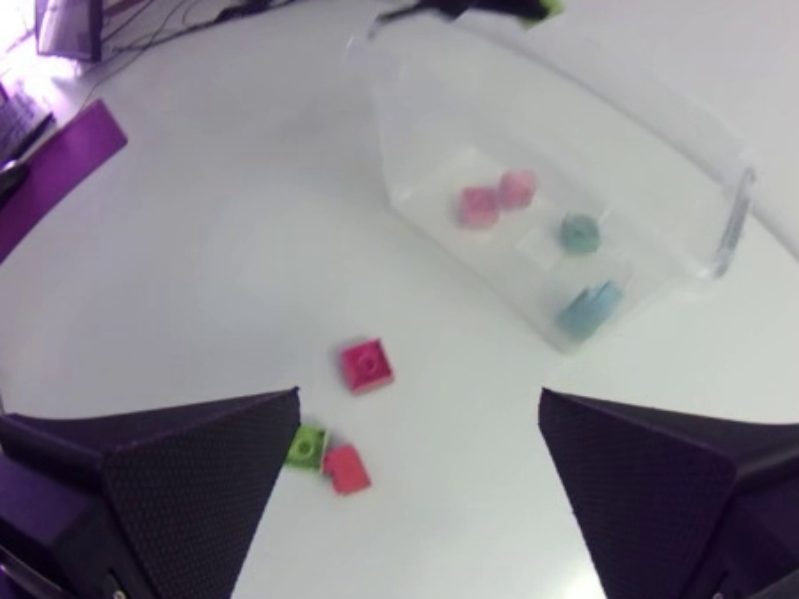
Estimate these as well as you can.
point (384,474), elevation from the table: 0.0 cm.
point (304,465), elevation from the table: 1.8 cm.
